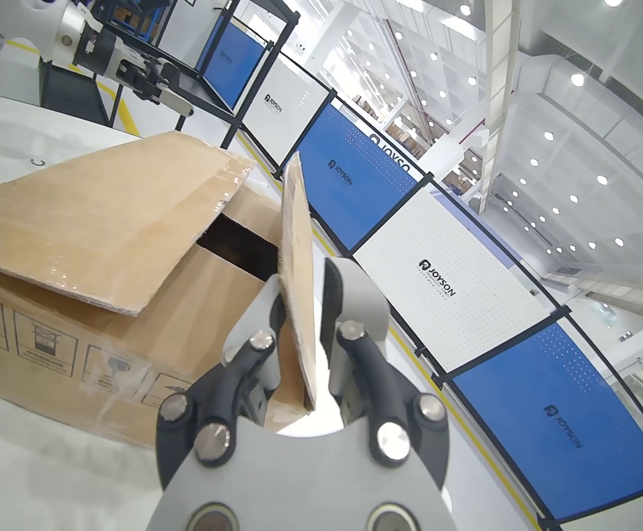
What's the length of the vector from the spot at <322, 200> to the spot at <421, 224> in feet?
3.7 feet
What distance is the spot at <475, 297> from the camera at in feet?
6.7 feet
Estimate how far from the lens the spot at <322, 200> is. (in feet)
9.2 feet
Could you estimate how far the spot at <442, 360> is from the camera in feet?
7.1 feet
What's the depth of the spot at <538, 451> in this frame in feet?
5.8 feet
